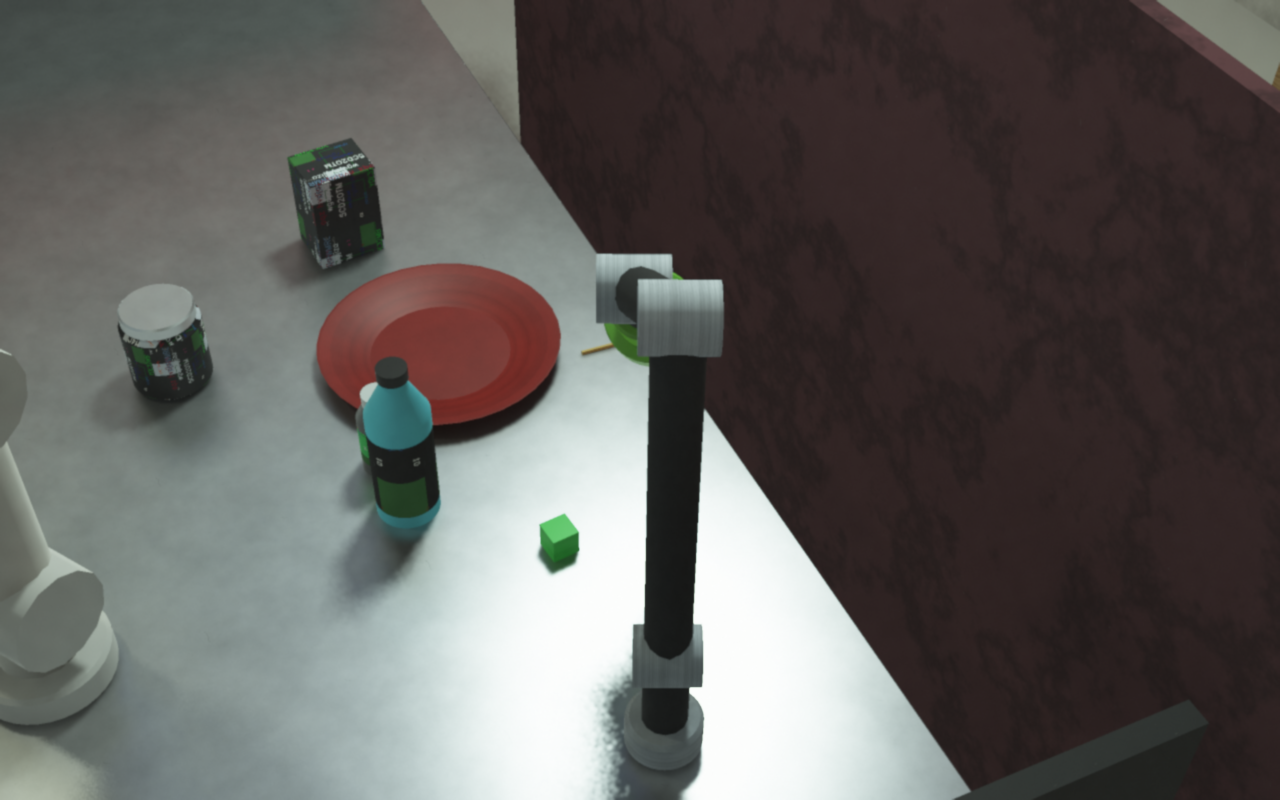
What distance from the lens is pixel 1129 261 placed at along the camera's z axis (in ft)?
4.311

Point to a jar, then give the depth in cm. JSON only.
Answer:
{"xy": [164, 341], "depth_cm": 158.9}

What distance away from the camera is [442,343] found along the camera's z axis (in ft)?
5.614

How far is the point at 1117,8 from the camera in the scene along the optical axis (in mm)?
1238

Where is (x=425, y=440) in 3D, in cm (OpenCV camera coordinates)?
(-20.2, 3.8, 145.6)

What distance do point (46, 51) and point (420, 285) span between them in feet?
2.524

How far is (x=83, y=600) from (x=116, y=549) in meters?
0.183

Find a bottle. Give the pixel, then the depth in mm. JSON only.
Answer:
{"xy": [401, 448], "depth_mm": 1443}

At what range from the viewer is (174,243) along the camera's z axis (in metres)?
1.839

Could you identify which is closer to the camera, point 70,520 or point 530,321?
point 70,520

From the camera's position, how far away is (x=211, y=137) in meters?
1.999

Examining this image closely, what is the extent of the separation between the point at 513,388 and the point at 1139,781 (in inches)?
32.61

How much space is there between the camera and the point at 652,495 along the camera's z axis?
1.144 meters

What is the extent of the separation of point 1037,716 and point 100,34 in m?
1.551

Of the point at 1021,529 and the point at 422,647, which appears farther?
the point at 1021,529

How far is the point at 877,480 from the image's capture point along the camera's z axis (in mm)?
1880

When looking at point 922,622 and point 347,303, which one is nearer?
point 347,303

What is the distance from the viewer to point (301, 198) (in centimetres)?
177.8

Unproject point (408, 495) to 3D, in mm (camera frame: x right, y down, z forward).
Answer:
(-223, 92, 1488)
